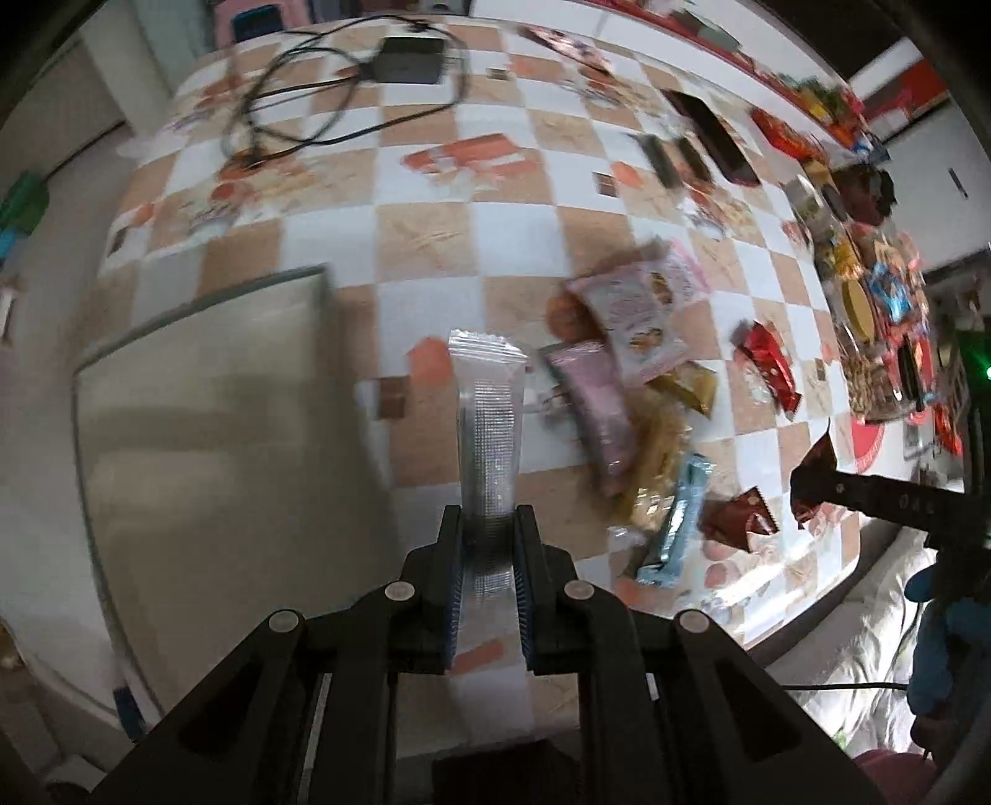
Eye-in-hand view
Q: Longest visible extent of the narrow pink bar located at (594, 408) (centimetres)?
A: 9.8
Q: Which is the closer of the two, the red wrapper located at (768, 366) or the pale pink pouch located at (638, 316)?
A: pale pink pouch
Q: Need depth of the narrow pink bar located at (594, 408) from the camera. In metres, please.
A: 0.242
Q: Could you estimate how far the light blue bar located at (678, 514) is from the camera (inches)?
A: 9.4
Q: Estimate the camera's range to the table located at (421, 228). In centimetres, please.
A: 23.6
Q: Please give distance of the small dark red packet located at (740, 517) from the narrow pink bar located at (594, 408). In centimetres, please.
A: 14.7
